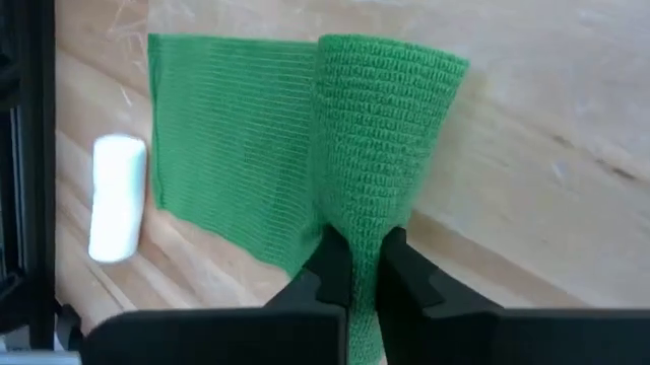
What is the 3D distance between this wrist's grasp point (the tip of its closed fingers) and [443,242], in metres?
0.027

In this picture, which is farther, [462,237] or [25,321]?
[25,321]

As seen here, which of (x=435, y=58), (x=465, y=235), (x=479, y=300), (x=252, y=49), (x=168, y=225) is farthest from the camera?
(x=168, y=225)

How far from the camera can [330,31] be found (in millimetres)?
117

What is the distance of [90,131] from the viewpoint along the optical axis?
212mm

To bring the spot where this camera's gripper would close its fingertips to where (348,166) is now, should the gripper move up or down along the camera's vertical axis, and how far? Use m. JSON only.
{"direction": "up", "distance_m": 0.023}

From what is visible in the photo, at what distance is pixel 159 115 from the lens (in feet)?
0.561

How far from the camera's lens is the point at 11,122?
0.803 ft

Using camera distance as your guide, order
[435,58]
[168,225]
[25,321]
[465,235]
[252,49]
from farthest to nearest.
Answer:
1. [25,321]
2. [168,225]
3. [252,49]
4. [465,235]
5. [435,58]

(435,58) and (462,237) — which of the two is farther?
(462,237)

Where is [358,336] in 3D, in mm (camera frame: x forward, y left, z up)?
(91, -7, -42)

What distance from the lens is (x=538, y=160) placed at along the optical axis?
0.093 m

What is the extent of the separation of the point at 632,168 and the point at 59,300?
15.58 inches

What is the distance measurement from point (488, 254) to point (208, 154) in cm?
12.4

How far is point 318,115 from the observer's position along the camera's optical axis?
3.80 inches

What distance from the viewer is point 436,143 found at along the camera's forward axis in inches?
4.17

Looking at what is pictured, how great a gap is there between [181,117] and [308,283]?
0.129 meters

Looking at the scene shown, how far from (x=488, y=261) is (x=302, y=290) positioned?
0.224 feet

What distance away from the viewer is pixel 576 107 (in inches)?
3.40

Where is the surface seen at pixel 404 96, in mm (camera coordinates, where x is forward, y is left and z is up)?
(85, -19, 23)

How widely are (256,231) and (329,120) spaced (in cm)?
7.5

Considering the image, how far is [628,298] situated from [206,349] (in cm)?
10.8

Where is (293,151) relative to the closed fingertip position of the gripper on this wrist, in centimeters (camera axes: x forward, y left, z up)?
(2.2, 2.6, 3.1)

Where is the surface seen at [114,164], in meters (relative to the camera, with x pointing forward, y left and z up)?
(0.182, 0.121, 0.011)

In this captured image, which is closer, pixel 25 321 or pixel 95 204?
pixel 95 204

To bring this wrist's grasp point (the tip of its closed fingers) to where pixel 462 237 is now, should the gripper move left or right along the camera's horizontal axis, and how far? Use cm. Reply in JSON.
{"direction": "right", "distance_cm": 3.2}

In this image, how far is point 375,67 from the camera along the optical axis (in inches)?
3.29
